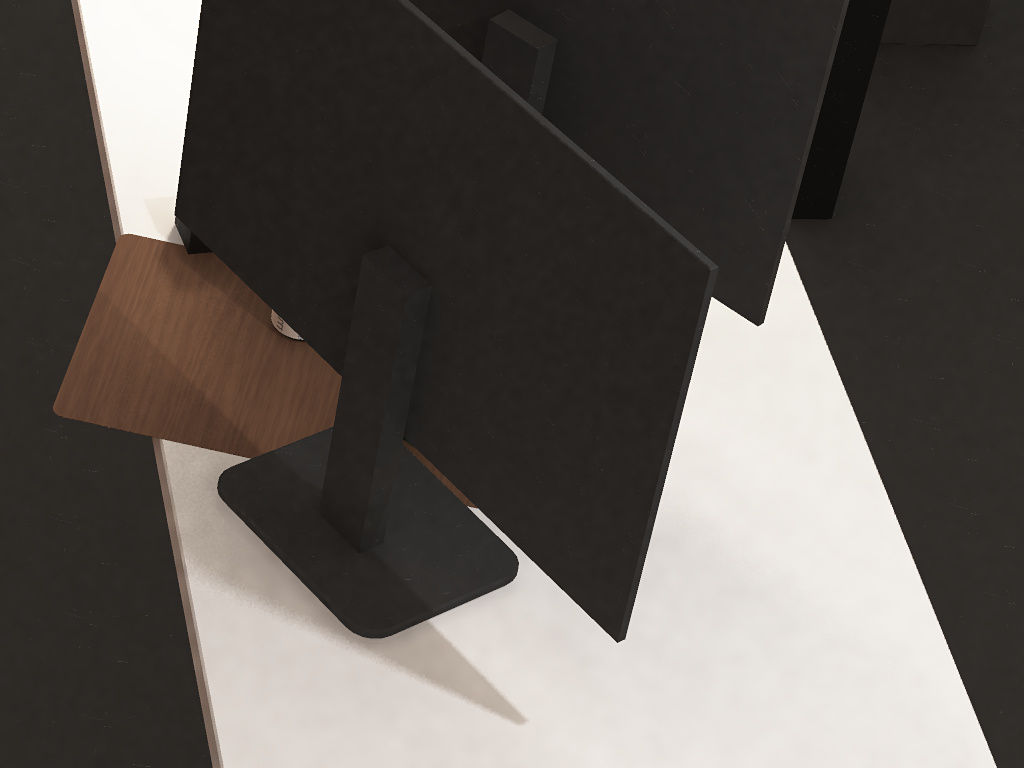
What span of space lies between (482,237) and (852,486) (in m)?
0.55

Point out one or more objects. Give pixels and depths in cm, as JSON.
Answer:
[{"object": "monitor", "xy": [438, 313], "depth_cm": 277.7}]

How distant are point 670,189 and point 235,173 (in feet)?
1.21

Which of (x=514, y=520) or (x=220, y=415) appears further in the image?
(x=220, y=415)

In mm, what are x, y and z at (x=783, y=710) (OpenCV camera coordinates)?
(216, 259, 2882)

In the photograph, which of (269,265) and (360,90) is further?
(269,265)

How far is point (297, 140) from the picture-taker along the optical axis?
2.86 metres

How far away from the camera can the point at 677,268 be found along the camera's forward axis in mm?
2528

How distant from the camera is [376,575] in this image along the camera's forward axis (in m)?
2.91

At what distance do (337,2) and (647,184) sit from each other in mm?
408

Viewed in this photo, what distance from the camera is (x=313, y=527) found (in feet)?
9.65

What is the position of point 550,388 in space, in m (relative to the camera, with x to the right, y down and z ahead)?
(0.029, 0.003, 2.692)

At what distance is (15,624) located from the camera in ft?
12.79

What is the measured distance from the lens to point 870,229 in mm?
4701

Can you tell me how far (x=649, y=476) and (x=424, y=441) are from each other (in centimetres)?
27.7

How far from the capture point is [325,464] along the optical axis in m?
3.00

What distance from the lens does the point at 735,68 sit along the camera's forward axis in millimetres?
2933

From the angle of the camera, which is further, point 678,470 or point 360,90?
point 678,470
